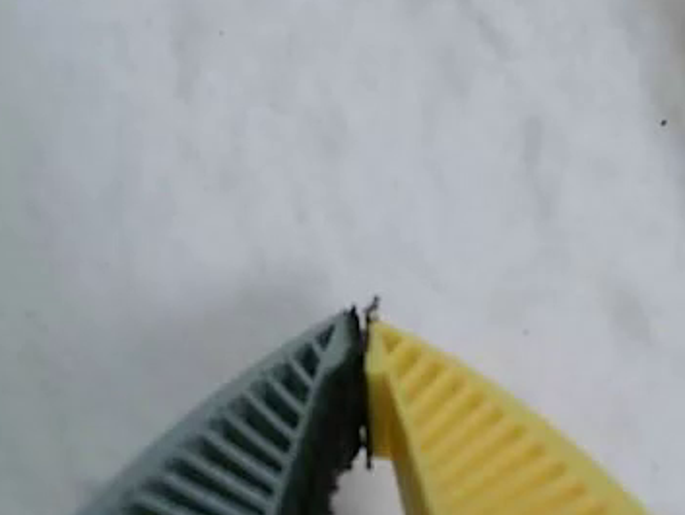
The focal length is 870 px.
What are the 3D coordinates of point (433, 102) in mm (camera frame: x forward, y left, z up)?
(155, -16, 28)

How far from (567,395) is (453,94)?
56 mm

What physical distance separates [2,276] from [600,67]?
4.58 inches

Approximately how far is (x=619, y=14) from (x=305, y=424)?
9.1 centimetres

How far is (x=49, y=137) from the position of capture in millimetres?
173

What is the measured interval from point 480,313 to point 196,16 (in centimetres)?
7.8

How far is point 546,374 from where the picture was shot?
14.6 centimetres

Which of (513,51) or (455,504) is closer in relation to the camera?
(455,504)

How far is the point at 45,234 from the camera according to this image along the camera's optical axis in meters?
0.17

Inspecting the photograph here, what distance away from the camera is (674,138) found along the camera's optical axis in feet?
0.47

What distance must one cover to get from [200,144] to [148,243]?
21mm

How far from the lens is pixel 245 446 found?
0.347ft

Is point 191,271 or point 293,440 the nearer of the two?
point 293,440

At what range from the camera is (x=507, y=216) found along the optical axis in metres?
0.15

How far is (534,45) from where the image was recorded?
0.15 m

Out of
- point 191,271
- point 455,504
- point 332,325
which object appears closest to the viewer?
point 455,504

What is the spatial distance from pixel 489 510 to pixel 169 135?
100 mm

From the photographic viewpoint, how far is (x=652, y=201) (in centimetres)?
14.4

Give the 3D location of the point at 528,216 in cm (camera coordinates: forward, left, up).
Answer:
(14.9, -3.2, 0.7)

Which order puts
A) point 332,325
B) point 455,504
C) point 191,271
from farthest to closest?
point 191,271, point 332,325, point 455,504

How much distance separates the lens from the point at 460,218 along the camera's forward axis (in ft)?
0.50

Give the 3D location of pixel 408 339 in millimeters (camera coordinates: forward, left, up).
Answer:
(123, -9, -11)
